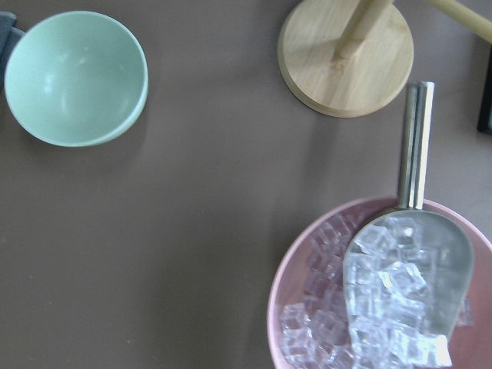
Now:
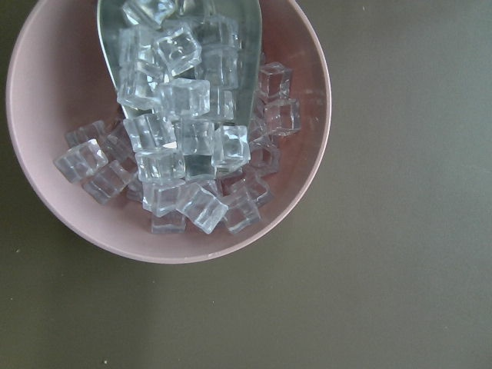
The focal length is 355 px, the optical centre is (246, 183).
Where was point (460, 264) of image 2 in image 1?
out of view
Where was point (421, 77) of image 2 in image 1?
out of view
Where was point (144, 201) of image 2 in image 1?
out of view
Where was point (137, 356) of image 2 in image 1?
out of view
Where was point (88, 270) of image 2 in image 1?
out of view
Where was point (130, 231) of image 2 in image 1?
out of view
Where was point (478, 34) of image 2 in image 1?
out of view
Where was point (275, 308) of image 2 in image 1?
out of view
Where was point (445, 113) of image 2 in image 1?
out of view
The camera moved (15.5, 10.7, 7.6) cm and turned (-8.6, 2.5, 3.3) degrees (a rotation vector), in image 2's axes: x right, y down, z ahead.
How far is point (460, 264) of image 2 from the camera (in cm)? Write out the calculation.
Same point in image 1: out of view, so can't triangulate
Estimated depth ≈ 33.6 cm
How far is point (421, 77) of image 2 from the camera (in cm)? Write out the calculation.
Same point in image 1: out of view, so can't triangulate
Estimated depth ≈ 32.6 cm
